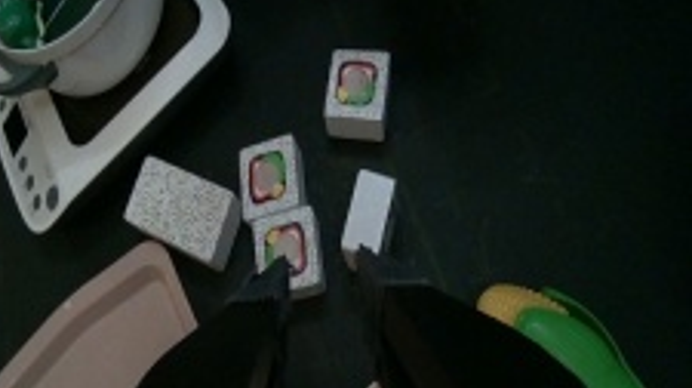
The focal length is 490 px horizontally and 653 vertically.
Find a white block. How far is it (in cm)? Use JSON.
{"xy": [195, 217], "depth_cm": 30.5}
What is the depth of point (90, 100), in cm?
33.7
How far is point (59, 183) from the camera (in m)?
0.326
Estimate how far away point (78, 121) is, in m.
0.335
